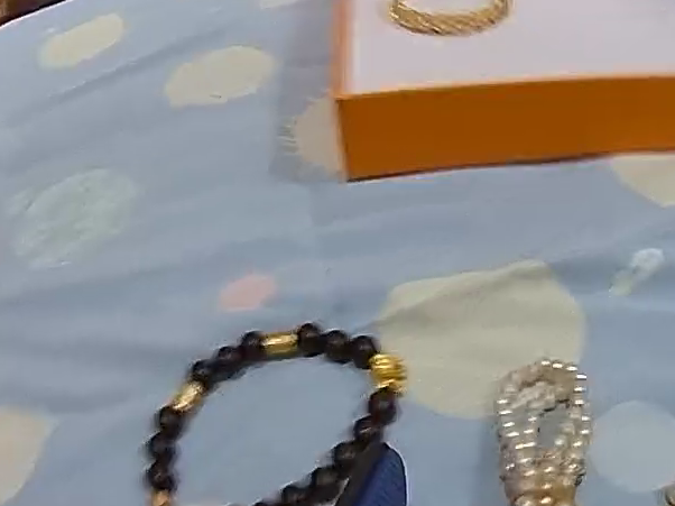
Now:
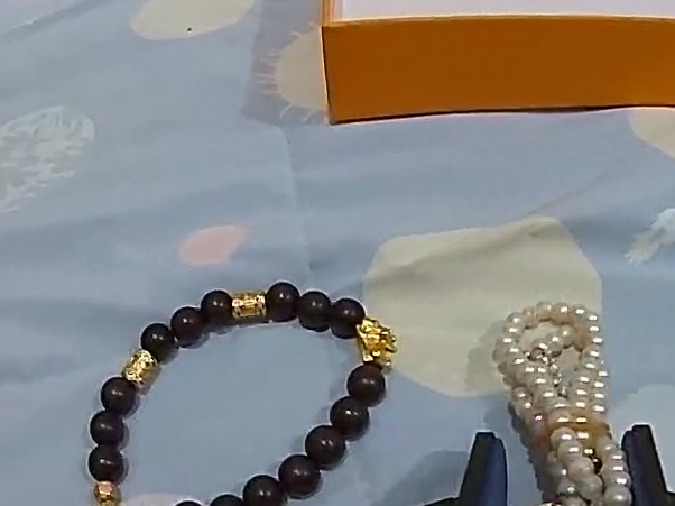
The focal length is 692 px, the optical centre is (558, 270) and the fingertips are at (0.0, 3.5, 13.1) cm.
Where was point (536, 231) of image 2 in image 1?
[526, 273]
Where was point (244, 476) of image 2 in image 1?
[279, 485]
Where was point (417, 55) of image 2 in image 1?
[419, 121]
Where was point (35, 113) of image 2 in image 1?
[80, 175]
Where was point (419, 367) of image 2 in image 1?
[426, 392]
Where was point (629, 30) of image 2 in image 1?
[607, 89]
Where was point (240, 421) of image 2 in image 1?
[274, 440]
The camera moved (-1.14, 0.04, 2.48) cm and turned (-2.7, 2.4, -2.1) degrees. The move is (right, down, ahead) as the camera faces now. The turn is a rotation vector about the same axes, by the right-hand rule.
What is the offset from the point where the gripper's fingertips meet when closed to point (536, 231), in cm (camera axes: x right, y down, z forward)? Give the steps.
Match in image 1: (526, 273)
Lens distortion: small
Without the rotation = (526, 273) rotated by (2.7, -2.4, 2.1) degrees = (497, 239)
Parallax in x = 497 − 536 = -39 px
Pixels from centre = 497 − 558 = -61 px
Depth = (focal length × move right − pixels from centre × move ahead) / parallax = (692 × (-1.14) − (-61) × 2.48) / (-39) = (-788.88 − (-151.28)) / (-39) = -637.6 / (-39) = 16.3 cm
Right of the camera = (x − centre x) × depth / focal length = (536 − 558) × 16.3 / 692 = -0.5 cm
Down from the camera = (y − centre y) × depth / focal length = (231 − 270) × 16.3 / 692 = -0.9 cm
From the fingertips = (right, down, depth) − fingertips = (-0.5, -0.9, 16.3) − (0.0, 3.5, 13.1) = (-0.5, -4.4, 3.2) cm
If I closed now, would that point be between the fingertips? no
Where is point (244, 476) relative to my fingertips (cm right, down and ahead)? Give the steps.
Match in image 1: (279, 485)
Lens distortion: noticeable, but triangulation still works here
Without the rotation = (279, 485) rotated by (2.7, -2.4, 2.1) degrees = (241, 442)
Parallax in y = 442 − 476 = -34 px
Pixels from centre = 442 − 270 = 172 px
Depth = (focal length × move down − pixels from centre × move ahead) / parallax = (692 × 0.04 − 172 × 2.48) / (-34) = (27.68 − 426.56) / (-34) = -398.88 / (-34) = 11.7 cm
Right of the camera ≈ -5.9 cm
Down from the camera ≈ 3.9 cm
From the fingertips = (right, down, depth) − fingertips = (-5.9, 3.9, 11.7) − (0.0, 3.5, 13.1) = (-5.9, 0.4, -1.4) cm
If I closed now, would that point be between the fingertips? no
